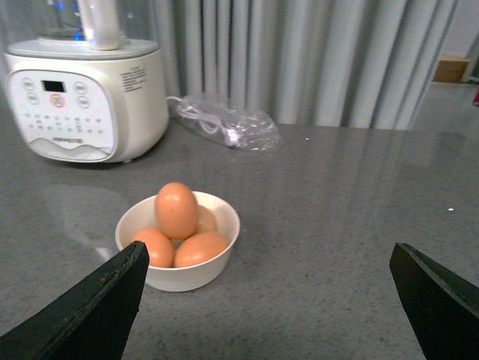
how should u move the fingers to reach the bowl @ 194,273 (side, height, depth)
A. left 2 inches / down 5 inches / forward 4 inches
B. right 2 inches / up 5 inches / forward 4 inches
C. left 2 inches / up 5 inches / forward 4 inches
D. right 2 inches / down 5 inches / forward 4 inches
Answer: A
